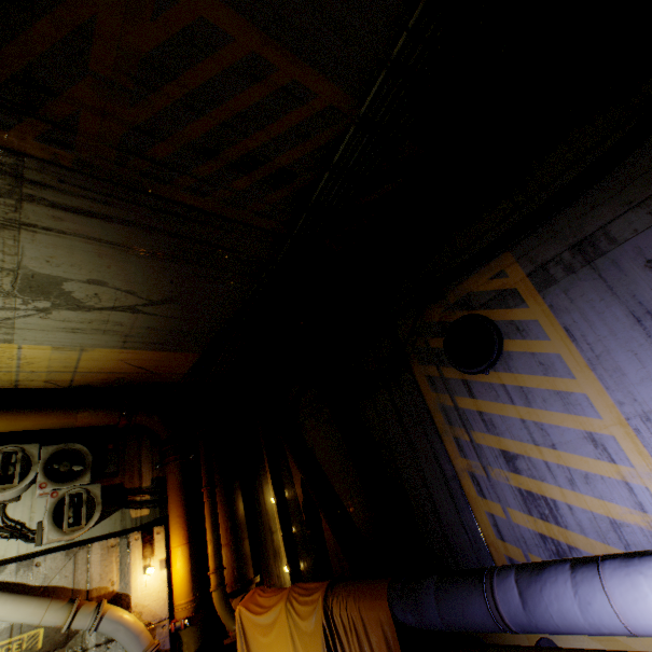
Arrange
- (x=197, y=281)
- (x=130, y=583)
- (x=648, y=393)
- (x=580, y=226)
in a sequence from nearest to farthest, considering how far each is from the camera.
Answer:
1. (x=648, y=393)
2. (x=580, y=226)
3. (x=197, y=281)
4. (x=130, y=583)

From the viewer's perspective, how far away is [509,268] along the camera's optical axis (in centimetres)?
452

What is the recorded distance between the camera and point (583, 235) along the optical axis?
12.9 feet

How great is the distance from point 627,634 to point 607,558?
47 cm

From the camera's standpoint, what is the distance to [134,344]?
6.75m

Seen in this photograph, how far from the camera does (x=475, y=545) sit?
4482 mm

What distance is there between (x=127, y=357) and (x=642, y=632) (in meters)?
7.99

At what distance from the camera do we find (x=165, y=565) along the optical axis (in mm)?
6790

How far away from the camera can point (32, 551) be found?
6.12m

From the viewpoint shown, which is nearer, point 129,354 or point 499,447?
point 499,447

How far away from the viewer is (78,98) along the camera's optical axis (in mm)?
3149

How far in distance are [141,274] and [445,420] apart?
5.01 meters

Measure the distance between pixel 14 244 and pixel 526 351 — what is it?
6.42m

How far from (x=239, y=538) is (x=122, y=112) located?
7733 mm

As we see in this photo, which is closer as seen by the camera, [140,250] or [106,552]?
[140,250]

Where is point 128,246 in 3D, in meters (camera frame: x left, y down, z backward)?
(2.70, -1.09, -4.71)

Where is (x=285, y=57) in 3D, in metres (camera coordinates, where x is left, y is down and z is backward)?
(0.40, -2.58, -3.33)

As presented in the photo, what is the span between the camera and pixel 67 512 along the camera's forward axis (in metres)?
6.16

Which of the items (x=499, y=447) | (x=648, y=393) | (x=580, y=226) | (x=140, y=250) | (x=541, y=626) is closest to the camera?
(x=541, y=626)

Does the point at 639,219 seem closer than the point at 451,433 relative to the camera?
Yes

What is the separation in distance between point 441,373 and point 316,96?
391 cm

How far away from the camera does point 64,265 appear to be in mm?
4687

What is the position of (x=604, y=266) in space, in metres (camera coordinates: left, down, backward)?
(-3.03, -0.64, -3.76)
